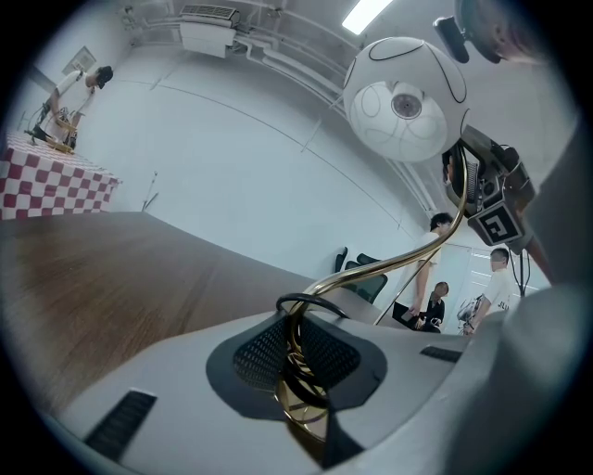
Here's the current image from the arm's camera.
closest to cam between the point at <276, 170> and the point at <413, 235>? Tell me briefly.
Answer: The point at <276, 170> is in front.
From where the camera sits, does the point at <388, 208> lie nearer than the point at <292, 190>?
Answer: nope
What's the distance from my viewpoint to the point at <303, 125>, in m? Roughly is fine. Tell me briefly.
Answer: I'd estimate 1.7 metres.
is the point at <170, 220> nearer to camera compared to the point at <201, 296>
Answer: nope
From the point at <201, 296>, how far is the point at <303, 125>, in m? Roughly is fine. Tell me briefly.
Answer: Estimated: 2.2 metres.
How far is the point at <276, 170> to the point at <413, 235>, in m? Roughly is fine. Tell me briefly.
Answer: Around 3.4 metres, point to point.
